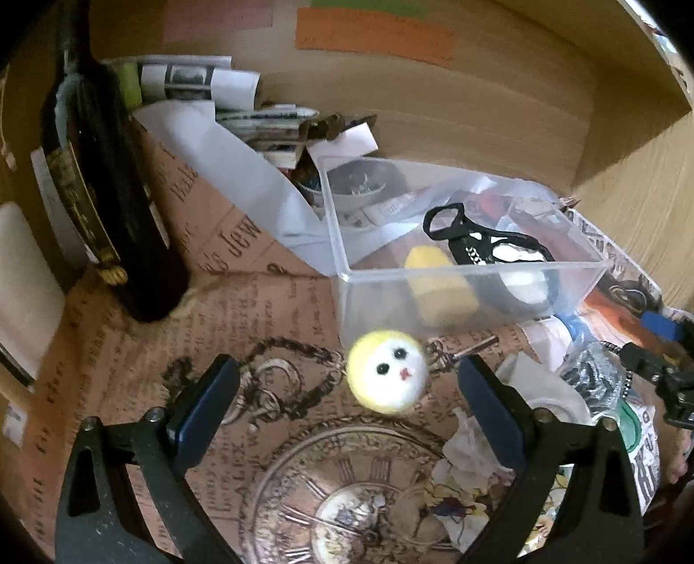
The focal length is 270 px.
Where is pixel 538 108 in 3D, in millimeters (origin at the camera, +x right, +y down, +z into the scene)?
(308, -280, 288)

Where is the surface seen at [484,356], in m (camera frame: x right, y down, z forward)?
(0.102, 0.056, 0.179)

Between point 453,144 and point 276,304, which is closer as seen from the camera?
point 276,304

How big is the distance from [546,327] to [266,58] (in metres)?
0.424

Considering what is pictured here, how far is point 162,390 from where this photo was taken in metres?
0.139

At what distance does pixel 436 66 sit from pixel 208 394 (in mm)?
403

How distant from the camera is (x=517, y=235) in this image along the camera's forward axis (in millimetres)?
236

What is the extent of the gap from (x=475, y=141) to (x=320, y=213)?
0.891ft

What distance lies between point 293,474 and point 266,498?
0.020 metres

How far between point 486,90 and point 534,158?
0.517 ft

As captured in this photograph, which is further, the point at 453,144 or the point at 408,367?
the point at 453,144

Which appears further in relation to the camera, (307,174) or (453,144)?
(453,144)

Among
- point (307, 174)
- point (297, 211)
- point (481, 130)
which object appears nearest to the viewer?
point (297, 211)

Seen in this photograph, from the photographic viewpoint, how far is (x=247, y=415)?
139 mm

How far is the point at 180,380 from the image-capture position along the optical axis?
148mm

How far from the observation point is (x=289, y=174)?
0.255m

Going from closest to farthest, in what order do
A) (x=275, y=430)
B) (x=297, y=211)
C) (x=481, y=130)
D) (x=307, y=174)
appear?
(x=275, y=430) → (x=297, y=211) → (x=307, y=174) → (x=481, y=130)

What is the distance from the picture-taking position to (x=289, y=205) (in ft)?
0.817

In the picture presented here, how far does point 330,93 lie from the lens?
0.929 feet

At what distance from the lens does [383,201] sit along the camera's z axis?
295 mm

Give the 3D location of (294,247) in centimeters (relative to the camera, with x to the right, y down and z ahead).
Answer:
(-4.9, -3.2, 25.1)

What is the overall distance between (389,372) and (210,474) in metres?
0.115

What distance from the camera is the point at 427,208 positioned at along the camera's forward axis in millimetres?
311
